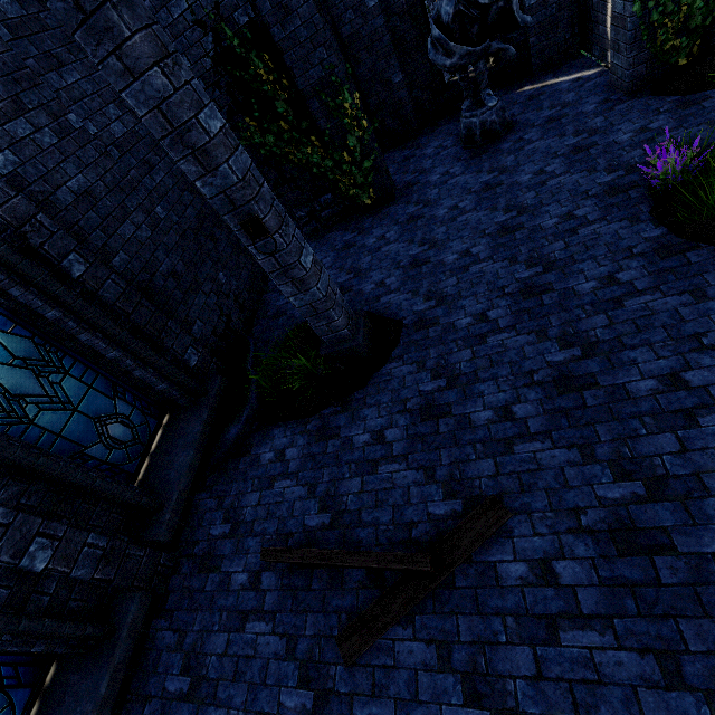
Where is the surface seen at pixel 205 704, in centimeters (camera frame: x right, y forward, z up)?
(-149, 349, -338)

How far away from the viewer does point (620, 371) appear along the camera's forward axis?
3.60m

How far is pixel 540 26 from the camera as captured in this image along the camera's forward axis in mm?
7930

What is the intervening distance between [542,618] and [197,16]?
9462 millimetres

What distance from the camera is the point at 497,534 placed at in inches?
127

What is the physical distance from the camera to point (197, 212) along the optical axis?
6.90 meters

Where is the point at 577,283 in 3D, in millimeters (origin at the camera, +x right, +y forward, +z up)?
(2749, 4477, 930)

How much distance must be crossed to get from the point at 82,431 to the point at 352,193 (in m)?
6.62

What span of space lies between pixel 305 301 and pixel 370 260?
113 inches

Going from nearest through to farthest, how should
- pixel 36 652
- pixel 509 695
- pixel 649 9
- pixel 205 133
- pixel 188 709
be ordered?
pixel 509 695
pixel 205 133
pixel 188 709
pixel 36 652
pixel 649 9

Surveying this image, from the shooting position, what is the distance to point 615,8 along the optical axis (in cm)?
597

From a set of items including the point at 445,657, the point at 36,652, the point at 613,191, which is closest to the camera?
the point at 445,657

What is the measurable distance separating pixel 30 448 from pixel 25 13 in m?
5.80

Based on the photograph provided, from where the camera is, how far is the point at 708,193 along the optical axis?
156 inches

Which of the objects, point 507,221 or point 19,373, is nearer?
point 19,373

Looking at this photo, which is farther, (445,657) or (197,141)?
(197,141)

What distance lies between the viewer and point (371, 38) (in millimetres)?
8234

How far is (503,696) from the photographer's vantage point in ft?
8.53

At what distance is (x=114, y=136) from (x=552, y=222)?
689 cm

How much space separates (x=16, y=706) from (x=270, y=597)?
249 cm

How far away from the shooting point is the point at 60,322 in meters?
4.29

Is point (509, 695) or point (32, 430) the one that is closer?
point (509, 695)

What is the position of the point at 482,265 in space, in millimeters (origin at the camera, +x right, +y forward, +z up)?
(1904, 5465, 1409)
